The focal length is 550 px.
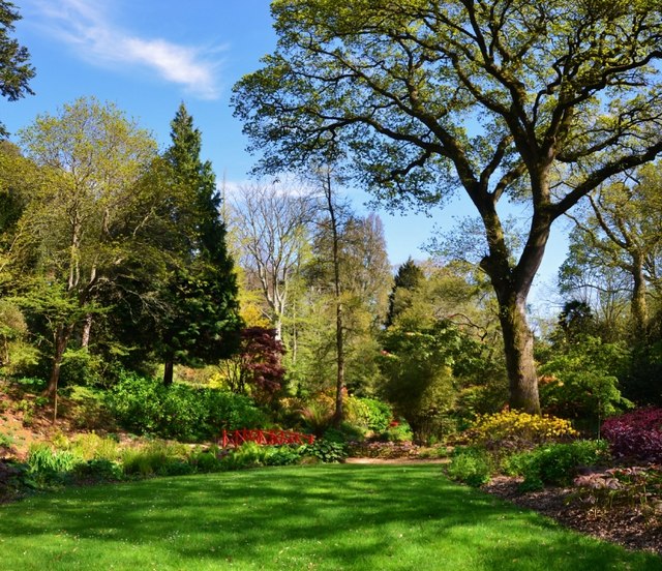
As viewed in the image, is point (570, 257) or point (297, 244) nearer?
point (570, 257)

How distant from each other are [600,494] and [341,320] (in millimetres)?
12943

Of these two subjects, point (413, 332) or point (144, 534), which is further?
point (413, 332)

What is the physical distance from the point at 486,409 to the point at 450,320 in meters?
3.03

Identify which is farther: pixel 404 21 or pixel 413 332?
pixel 413 332

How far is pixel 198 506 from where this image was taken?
6.68 m

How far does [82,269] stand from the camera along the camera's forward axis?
15883 millimetres

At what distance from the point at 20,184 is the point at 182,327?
7.07m

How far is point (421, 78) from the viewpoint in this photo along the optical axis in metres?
16.1

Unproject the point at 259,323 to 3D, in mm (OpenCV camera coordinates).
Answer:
(-3554, 1867, 27203)

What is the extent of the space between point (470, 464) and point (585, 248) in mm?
20577

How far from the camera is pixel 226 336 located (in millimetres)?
19688

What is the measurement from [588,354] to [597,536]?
10.5 m

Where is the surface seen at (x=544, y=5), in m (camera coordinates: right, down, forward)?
(4.73, -6.20, 12.19)

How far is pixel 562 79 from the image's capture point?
12.8 meters

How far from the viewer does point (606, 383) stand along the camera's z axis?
13375 millimetres

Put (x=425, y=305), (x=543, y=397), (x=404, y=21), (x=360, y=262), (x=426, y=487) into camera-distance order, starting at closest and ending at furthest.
(x=426, y=487), (x=404, y=21), (x=543, y=397), (x=360, y=262), (x=425, y=305)

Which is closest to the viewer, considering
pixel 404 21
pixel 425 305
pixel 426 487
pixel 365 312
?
pixel 426 487

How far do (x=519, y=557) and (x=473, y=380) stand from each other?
14153 millimetres

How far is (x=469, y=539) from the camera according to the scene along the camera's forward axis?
17.1 feet

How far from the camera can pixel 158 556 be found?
15.9ft

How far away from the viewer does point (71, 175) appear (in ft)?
46.7

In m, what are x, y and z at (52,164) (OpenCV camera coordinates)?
(-7.26, -3.14, 14.34)
